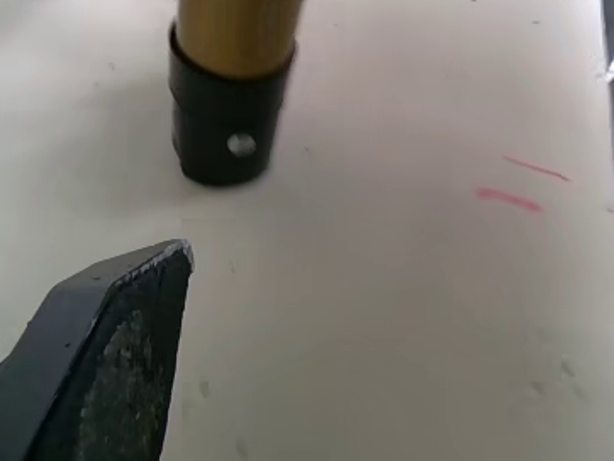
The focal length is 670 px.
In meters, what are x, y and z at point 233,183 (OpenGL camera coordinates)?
(-0.019, 0.012, -0.173)

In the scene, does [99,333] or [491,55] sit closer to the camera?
[99,333]

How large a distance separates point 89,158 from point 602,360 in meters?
0.14

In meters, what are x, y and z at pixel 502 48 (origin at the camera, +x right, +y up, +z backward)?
(0.079, 0.073, -0.260)

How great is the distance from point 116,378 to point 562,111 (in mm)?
207

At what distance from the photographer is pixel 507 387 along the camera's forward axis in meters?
0.15

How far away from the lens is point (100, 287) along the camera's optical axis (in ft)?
0.25

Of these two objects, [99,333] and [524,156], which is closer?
[99,333]

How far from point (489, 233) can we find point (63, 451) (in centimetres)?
14.3

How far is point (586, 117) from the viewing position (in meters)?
0.23

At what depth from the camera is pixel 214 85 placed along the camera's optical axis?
0.15 m

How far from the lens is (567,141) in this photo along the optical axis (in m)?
0.22

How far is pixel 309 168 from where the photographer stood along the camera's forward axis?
0.608 ft

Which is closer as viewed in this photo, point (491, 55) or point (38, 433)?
point (38, 433)

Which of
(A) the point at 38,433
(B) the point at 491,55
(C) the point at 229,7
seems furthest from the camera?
(B) the point at 491,55

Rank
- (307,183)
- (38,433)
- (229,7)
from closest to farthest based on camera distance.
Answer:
(38,433), (229,7), (307,183)

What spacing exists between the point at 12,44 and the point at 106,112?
0.135 feet

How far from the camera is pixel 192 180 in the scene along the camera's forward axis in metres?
0.17

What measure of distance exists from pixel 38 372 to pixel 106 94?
0.455 ft

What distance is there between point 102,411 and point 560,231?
0.15 m

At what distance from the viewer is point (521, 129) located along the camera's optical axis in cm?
22.3

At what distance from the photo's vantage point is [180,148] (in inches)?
6.69

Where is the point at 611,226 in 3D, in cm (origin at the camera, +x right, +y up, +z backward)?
(9.1, 0.1, -19.5)
